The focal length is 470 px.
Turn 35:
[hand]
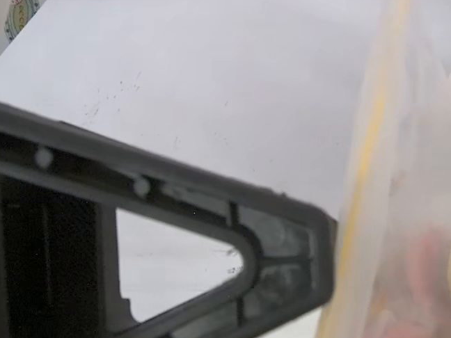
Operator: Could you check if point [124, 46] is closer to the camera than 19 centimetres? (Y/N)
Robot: N
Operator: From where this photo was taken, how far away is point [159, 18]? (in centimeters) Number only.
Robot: 43.8
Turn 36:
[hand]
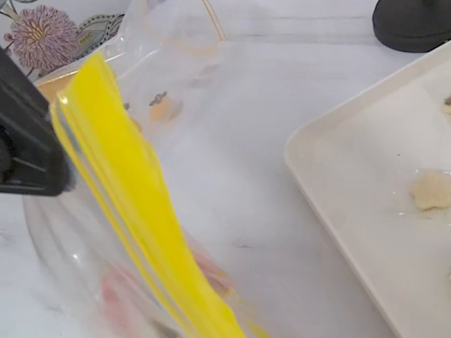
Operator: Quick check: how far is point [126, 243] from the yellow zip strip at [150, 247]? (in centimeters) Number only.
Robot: 0.8
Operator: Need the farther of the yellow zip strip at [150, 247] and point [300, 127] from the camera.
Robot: point [300, 127]
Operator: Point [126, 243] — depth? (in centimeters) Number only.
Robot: 10.4
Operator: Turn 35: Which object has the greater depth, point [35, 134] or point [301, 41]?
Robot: point [301, 41]
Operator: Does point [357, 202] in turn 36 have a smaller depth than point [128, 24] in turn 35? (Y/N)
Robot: Y
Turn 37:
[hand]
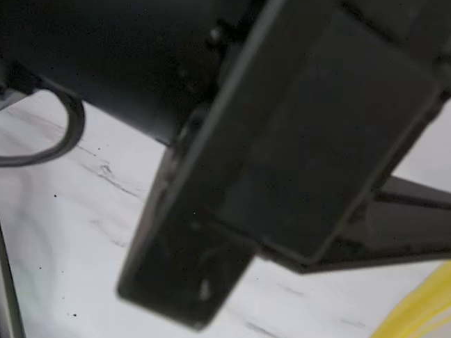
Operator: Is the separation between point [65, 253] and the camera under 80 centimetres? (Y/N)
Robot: Y
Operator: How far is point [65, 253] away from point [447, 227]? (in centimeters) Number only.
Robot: 38.4
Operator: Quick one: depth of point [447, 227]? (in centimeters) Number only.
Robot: 10.4
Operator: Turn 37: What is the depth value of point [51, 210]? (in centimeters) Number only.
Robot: 46.9
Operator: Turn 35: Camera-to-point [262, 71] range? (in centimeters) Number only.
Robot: 36.3
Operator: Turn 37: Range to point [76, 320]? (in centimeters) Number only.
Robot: 38.3
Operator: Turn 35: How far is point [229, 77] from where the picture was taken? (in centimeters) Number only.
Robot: 37.5
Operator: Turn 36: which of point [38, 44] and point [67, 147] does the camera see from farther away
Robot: point [38, 44]
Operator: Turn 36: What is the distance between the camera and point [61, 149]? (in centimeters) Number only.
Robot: 11.8
